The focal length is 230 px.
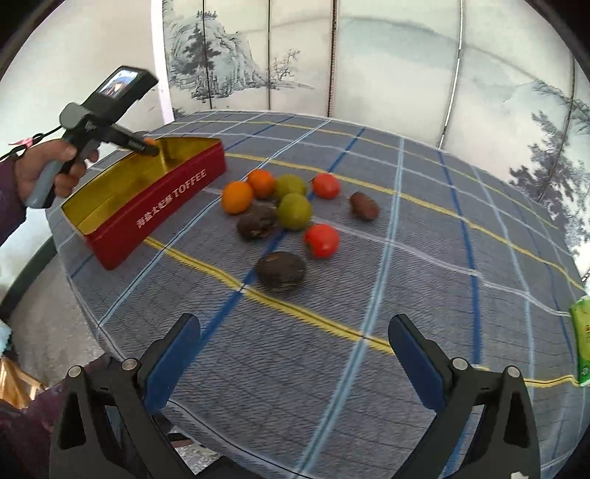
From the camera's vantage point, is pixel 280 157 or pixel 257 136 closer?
pixel 280 157

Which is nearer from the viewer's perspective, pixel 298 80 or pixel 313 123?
pixel 313 123

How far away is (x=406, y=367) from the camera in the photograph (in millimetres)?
82

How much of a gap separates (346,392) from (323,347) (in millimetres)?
36

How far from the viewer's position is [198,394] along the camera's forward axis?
0.392 ft

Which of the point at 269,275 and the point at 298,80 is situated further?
the point at 298,80

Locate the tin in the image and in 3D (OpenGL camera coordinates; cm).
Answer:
[148, 209], at (-16.2, 4.5, -21.4)

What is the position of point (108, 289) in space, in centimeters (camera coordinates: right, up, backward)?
(-18.8, -3.9, -17.2)

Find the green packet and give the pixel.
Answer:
(581, 342)

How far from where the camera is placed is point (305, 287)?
0.598 ft

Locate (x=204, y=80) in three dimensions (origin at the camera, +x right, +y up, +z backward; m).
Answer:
(-0.616, 1.172, -1.153)

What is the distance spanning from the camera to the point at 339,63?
2.199 ft

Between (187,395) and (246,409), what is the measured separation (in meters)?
0.04

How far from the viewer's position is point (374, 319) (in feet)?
0.53

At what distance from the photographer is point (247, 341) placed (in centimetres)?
15.1

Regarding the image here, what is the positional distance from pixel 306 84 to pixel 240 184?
94.8 cm

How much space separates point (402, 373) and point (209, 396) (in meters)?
0.13

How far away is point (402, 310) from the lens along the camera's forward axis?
0.547 ft

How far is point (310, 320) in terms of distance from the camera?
16.3 centimetres
